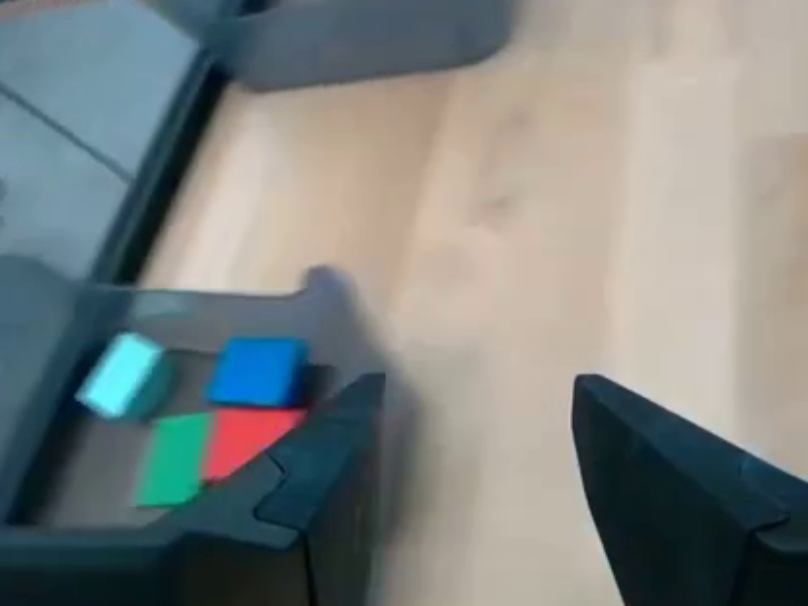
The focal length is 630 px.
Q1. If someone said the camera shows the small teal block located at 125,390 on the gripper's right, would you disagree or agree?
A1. disagree

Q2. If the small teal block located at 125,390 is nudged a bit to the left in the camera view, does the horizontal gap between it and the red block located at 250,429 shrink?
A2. no

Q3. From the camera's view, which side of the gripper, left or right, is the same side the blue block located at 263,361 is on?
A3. left

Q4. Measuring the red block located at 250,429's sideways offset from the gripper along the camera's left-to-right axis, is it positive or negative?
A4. negative

